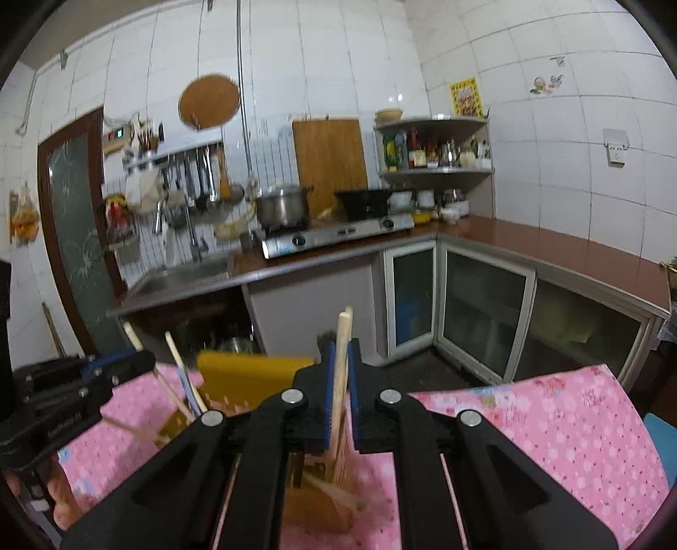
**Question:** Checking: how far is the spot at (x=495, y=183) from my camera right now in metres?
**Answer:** About 1.34 m from the camera.

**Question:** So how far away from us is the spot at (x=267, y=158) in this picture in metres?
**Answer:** Approximately 1.34 m.

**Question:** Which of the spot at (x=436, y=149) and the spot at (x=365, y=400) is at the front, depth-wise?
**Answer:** The spot at (x=365, y=400), by the look of it.

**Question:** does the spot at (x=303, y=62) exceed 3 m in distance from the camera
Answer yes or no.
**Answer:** no

